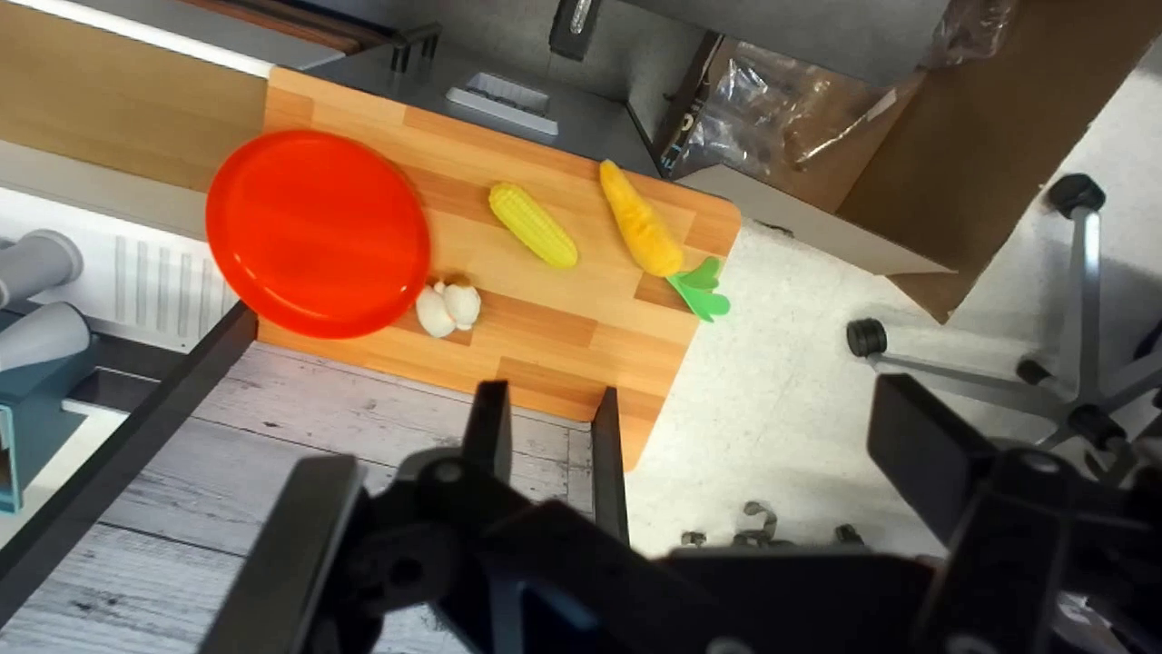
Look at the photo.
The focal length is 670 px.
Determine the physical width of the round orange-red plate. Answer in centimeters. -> 17.8
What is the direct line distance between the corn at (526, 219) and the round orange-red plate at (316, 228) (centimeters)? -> 18.3
